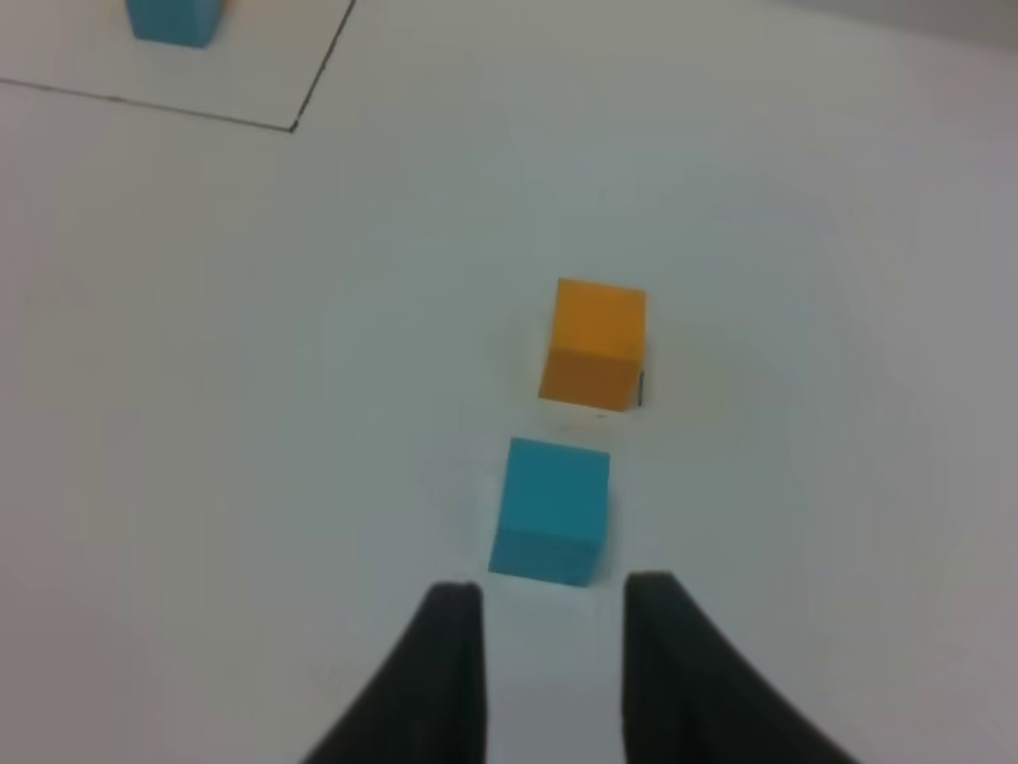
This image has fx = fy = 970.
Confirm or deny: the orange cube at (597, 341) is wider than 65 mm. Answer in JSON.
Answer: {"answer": false}
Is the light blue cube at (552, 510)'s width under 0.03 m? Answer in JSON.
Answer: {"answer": false}
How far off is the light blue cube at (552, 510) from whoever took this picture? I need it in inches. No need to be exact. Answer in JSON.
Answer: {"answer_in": 14}
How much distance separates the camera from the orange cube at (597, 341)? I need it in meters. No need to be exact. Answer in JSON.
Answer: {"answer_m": 0.41}
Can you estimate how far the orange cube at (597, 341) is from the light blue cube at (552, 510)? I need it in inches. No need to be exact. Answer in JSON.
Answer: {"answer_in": 3}
